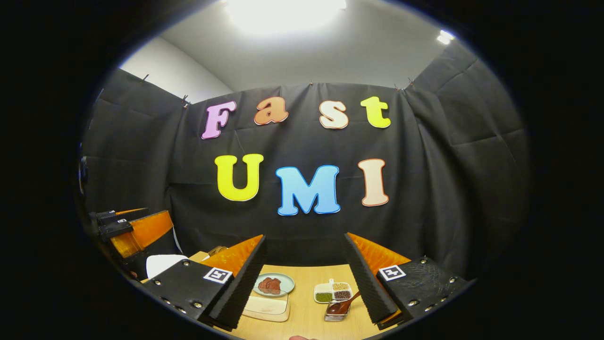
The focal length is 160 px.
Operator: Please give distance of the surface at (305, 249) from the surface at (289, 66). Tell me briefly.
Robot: It comes to 2522mm.
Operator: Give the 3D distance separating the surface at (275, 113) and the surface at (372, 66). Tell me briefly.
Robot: Estimated: 1916mm.
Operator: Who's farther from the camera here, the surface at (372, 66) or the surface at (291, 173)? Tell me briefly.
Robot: The surface at (372, 66), by depth.
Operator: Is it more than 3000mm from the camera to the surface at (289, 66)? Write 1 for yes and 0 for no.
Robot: 0
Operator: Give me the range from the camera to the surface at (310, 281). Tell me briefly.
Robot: Depth: 537mm.
